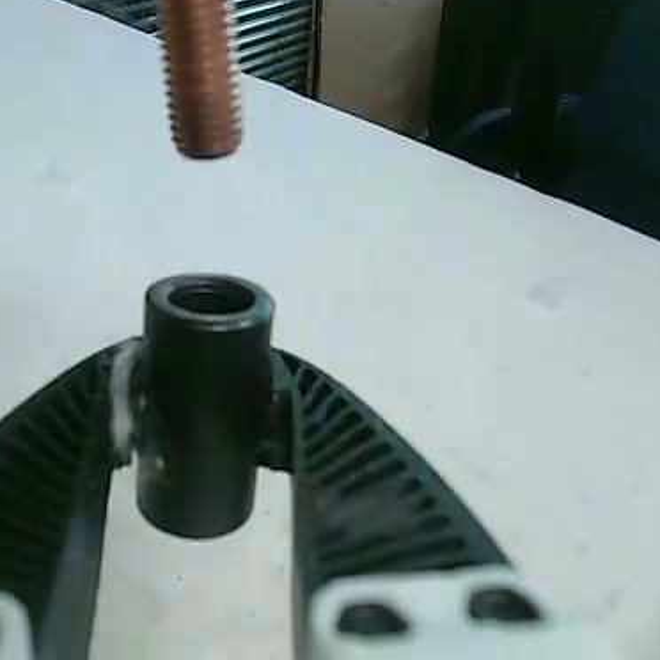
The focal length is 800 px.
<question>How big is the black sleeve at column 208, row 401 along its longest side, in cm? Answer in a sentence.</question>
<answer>Measured along its longest side, the black sleeve at column 208, row 401 is about 4.3 cm.</answer>
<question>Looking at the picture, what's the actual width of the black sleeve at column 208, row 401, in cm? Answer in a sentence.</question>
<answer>Edge to edge, the black sleeve at column 208, row 401 spans 2.3 cm.</answer>
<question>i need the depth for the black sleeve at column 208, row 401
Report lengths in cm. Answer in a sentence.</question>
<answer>The z-distance from the camera to the black sleeve at column 208, row 401 is 12.2 cm.</answer>
